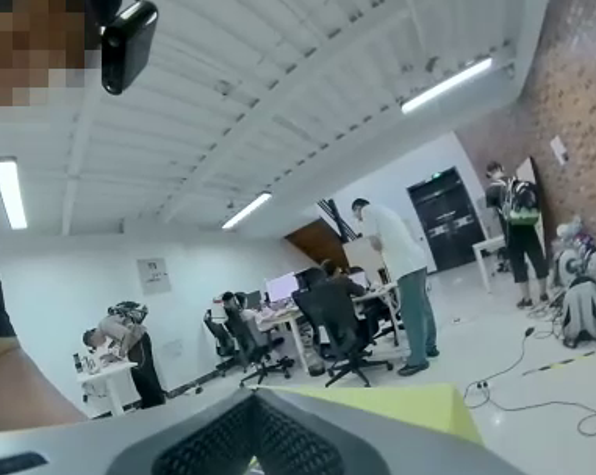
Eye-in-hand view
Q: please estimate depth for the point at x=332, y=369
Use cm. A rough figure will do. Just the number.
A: 223
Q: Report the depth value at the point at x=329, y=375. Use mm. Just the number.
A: 2331
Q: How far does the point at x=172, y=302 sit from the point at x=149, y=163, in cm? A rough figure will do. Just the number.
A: 217
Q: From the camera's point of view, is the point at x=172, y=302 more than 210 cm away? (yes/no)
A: yes
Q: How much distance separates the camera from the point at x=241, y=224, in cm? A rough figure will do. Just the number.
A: 529
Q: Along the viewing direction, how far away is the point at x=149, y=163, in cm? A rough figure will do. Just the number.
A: 250
